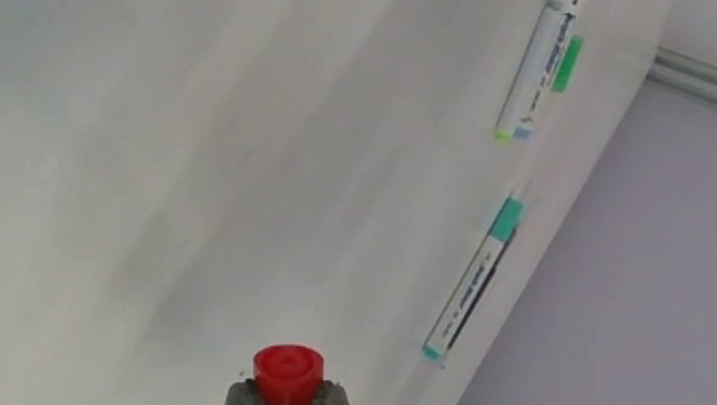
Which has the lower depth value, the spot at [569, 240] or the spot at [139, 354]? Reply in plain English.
Between the spot at [139, 354] and the spot at [569, 240], the nearer to the camera turns out to be the spot at [139, 354].
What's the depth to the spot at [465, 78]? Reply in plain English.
The spot at [465, 78] lies at roughly 37 cm from the camera.
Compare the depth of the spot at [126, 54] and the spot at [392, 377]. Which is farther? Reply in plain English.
In this photo, of the spot at [126, 54] and the spot at [392, 377], the more distant one is the spot at [392, 377].
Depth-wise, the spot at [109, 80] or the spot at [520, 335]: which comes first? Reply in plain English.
Depth-wise, of the spot at [109, 80] and the spot at [520, 335], the nearer is the spot at [109, 80].
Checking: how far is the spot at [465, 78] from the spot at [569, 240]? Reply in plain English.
Taking depth into account, the spot at [465, 78] and the spot at [569, 240] are 55 cm apart.
